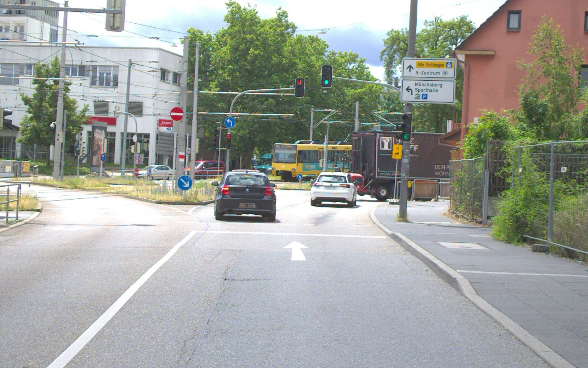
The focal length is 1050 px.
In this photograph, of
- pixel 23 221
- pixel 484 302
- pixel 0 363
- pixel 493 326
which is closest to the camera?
pixel 0 363

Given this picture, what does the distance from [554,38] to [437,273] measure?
23951 millimetres

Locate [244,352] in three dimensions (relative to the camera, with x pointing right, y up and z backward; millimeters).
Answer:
(-396, -1413, -8672)

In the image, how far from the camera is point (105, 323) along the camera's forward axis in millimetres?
9939

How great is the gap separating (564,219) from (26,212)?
14057mm

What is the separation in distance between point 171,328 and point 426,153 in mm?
46658

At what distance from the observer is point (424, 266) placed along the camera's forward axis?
16.6 meters

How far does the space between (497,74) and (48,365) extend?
37.4 meters

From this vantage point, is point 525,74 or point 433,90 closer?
point 433,90

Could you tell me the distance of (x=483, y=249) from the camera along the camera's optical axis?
63.3 feet

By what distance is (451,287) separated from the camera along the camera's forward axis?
13666mm

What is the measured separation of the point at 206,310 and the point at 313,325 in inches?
52.7

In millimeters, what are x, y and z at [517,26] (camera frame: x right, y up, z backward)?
(9323, 6300, -43377)

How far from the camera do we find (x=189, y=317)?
1056 centimetres

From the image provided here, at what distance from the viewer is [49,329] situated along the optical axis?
31.6 feet

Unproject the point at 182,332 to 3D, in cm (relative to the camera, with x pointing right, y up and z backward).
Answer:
(-100, -138, -960)

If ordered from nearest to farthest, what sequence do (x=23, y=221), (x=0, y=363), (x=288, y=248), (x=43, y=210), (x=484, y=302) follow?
(x=0, y=363) < (x=484, y=302) < (x=288, y=248) < (x=23, y=221) < (x=43, y=210)

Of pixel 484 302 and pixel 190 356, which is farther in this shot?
pixel 484 302

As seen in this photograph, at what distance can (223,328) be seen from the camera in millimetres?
9790

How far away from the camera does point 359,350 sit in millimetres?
8947

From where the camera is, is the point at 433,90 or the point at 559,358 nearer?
the point at 559,358

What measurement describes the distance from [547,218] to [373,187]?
3474 centimetres

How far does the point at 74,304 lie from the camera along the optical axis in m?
11.1
